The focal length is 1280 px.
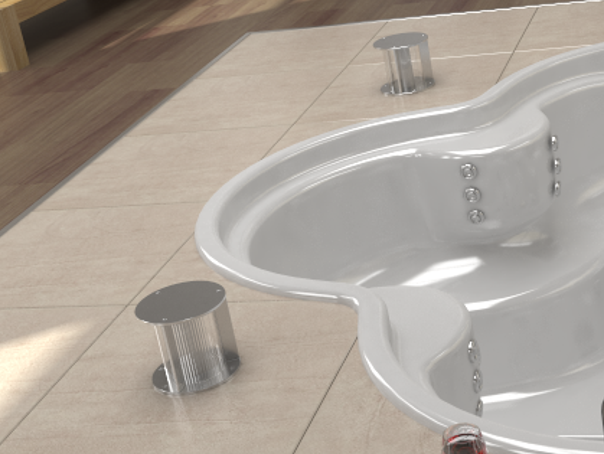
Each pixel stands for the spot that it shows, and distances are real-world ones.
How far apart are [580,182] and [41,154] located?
57.2 inches

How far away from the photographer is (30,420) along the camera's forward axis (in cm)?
212

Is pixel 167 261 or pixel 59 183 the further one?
pixel 59 183

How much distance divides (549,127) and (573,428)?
2.41 ft

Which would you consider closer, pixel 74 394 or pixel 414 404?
pixel 414 404

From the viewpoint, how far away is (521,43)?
143 inches

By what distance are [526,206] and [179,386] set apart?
4.22ft

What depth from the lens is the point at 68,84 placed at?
4.15 meters

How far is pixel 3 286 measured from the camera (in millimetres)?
2665

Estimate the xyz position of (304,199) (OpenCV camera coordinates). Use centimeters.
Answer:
(1, -7, 303)

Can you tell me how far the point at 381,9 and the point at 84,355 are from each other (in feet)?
7.73

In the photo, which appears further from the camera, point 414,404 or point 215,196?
point 215,196

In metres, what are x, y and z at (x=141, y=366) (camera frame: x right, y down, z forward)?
(-0.27, 0.24, 2.21)

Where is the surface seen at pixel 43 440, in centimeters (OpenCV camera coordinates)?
(-40, 33, 205)

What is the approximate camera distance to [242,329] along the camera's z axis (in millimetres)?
2272

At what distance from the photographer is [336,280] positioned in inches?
123

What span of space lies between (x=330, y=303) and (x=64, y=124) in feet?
5.41

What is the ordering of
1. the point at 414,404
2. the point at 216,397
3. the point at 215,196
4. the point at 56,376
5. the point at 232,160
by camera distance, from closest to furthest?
the point at 414,404 < the point at 216,397 < the point at 56,376 < the point at 215,196 < the point at 232,160

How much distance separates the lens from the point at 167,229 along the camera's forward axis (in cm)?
279

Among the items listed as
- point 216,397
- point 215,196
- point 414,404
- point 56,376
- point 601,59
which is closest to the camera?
point 414,404

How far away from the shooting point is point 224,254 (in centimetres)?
255

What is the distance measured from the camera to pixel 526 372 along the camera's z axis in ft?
10.2

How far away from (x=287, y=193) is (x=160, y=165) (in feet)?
1.26
